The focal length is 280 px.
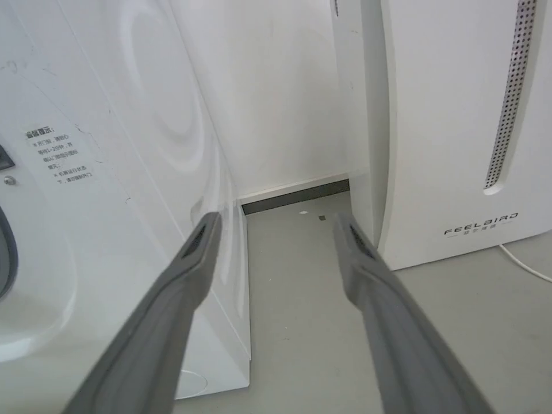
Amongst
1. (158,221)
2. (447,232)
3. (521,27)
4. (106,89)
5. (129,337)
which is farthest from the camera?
(447,232)

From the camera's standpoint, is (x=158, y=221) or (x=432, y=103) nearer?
(x=158, y=221)

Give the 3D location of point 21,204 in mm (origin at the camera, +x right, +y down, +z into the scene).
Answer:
(-238, -2, 255)

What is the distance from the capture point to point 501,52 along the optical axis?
0.343 meters

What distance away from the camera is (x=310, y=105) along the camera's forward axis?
71.3cm

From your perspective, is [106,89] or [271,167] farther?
[271,167]

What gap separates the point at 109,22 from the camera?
0.912 ft

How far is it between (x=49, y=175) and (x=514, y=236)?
0.751 meters

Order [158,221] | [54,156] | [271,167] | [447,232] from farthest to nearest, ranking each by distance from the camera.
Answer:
[271,167] → [447,232] → [158,221] → [54,156]

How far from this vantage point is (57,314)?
0.341 m

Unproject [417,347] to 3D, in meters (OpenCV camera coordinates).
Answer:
(0.032, 0.032, 0.064)

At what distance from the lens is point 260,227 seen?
0.835m

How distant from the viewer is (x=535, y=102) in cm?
38.7

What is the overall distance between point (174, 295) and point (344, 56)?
490 mm

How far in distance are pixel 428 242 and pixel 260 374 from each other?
0.399m

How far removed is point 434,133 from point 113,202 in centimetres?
41.1

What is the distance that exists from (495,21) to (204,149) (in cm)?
47.2

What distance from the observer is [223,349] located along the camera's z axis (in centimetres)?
39.4

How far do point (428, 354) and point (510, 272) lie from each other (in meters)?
0.646

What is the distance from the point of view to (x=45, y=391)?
0.421 meters

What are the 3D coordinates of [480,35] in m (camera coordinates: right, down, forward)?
(0.246, -0.206, 0.332)

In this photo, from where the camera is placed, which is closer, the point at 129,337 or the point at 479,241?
the point at 129,337

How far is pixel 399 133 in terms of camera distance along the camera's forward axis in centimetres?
39.7
